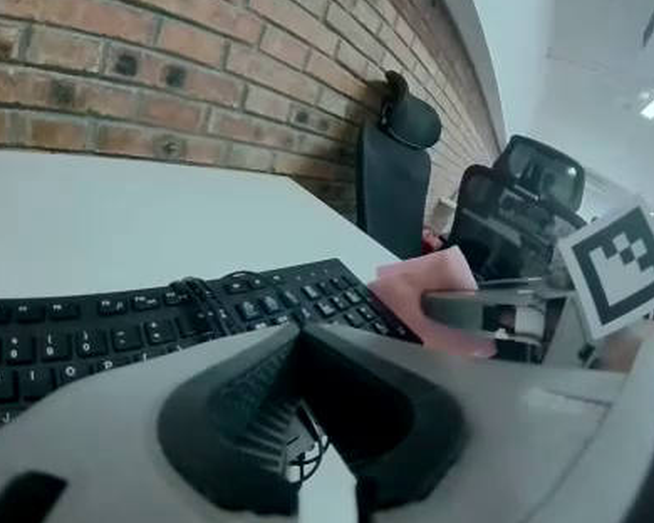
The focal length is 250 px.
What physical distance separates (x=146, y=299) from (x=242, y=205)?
25.4 cm

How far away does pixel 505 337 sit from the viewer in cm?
17.1

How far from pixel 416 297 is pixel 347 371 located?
177mm

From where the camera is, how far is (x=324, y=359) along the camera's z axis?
96mm

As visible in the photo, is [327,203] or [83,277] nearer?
[83,277]

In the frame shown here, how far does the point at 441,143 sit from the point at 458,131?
0.21 m

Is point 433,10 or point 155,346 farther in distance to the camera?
point 433,10

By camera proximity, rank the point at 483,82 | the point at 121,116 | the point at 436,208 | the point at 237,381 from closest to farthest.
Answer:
the point at 237,381 < the point at 121,116 < the point at 483,82 < the point at 436,208

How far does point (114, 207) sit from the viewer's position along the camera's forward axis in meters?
0.22

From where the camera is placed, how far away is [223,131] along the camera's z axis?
1.322 ft

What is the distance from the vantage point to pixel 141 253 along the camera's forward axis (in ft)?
0.65

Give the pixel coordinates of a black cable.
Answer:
[203,285]

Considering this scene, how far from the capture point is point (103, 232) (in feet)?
0.62

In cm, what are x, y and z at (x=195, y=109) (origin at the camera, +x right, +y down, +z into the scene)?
(-22.3, -25.2, 34.0)

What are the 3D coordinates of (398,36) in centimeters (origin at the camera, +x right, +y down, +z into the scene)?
(22.6, -61.9, 53.1)

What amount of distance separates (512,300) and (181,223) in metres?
0.32

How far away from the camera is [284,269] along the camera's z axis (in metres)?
0.23

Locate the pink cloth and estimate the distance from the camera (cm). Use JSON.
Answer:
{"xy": [428, 279], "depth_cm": 23.5}

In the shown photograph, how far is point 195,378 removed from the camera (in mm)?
66
